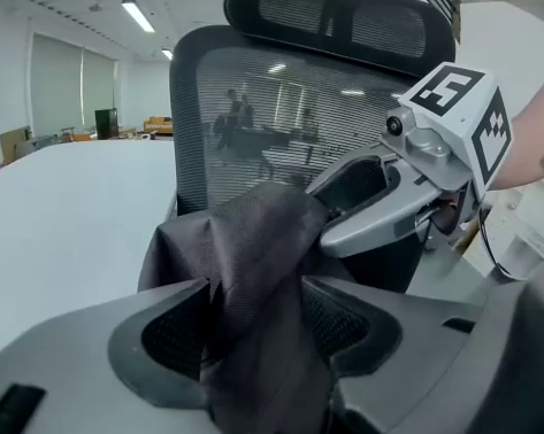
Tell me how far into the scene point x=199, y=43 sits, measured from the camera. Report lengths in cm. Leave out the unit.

16.8

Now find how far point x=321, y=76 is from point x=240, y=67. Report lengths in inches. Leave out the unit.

4.8

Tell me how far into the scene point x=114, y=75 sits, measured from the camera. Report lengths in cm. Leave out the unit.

270.0

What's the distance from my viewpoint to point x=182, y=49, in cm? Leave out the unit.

16.7

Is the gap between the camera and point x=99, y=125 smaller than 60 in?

no

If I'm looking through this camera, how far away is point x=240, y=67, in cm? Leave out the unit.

19.7

